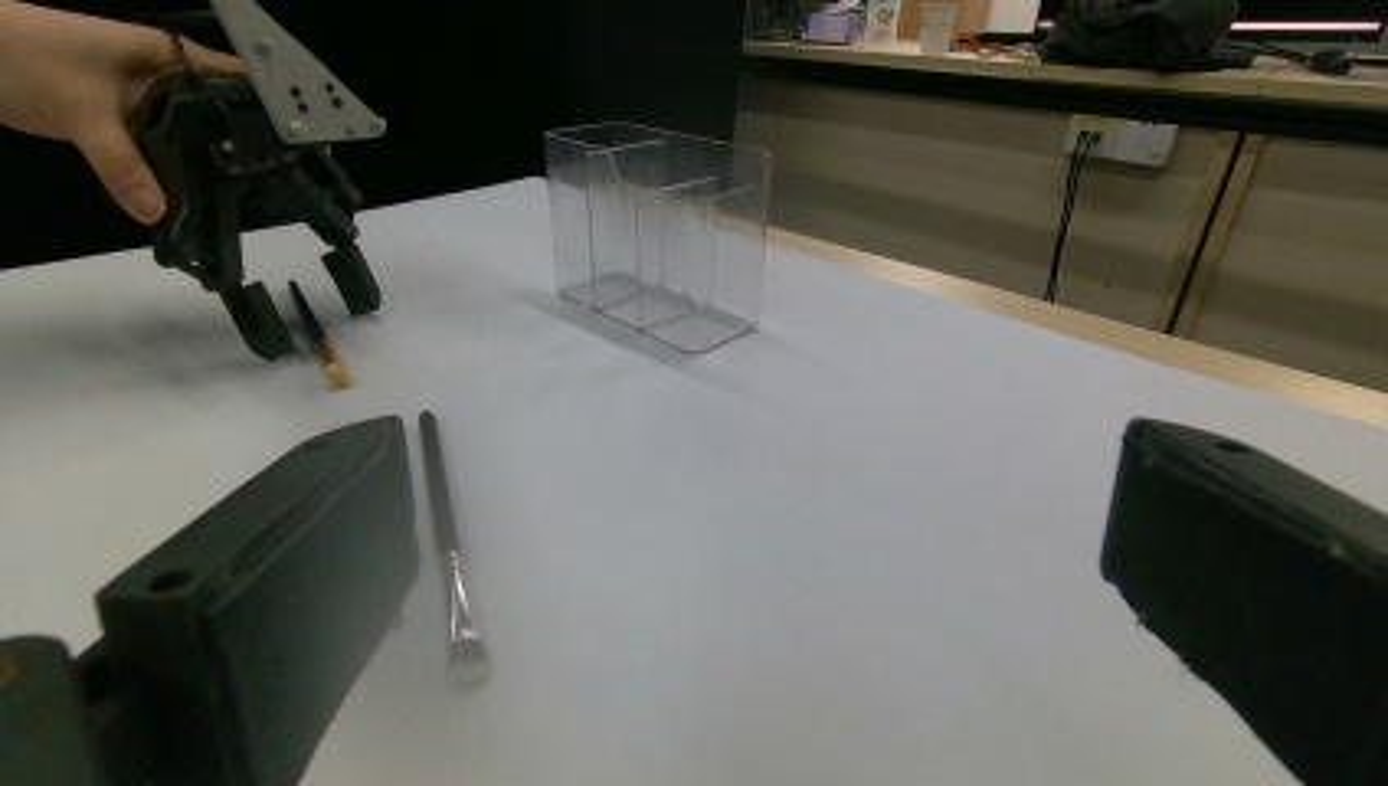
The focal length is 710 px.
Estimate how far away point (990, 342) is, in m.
0.41
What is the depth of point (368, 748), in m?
0.18
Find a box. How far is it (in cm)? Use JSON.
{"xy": [656, 191], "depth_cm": 35.9}
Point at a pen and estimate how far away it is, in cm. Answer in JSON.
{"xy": [335, 368], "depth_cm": 35.0}
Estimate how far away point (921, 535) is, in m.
0.26
